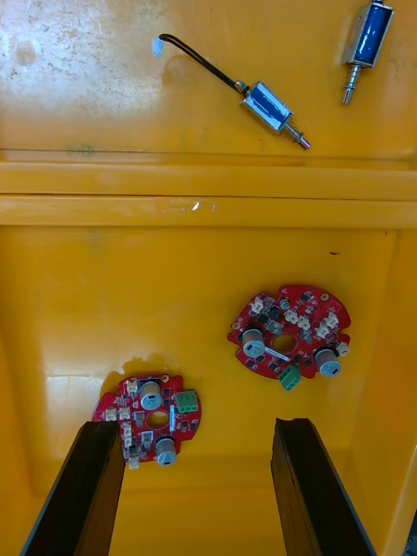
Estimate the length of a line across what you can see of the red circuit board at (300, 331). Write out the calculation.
Actual size ~ 8.5 cm
Opposite edges: (231, 331), (341, 331)
Size in the image = 341 - 231 = 110 px
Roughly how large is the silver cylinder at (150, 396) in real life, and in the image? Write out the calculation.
Actual size ~ 2.1 cm
Opposite edges: (147, 382), (153, 409)
Size in the image = sqrt((153 - 147)**2 + (409 - 382)**2) = 28 px
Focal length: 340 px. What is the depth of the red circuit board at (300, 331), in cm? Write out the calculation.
Distance from the camera = focal length * actual size / size in the image = 340 * 8.5 / 110 = 26.3 cm
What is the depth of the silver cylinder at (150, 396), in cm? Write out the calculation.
Distance from the camera = focal length * actual size / size in the image = 340 * 2.1 / 28 = 25.5 cm
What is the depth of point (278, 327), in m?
0.262
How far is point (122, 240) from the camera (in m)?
0.242
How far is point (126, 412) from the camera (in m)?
0.273
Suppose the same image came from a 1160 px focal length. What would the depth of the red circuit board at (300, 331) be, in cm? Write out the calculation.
Distance from the camera = focal length * actual size / size in the image = 1160 * 8.5 / 110 = 89.6 cm
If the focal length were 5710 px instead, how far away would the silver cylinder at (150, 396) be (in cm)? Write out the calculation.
Distance from the camera = focal length * actual size / size in the image = 5710 * 2.1 / 28 = 428.2 cm
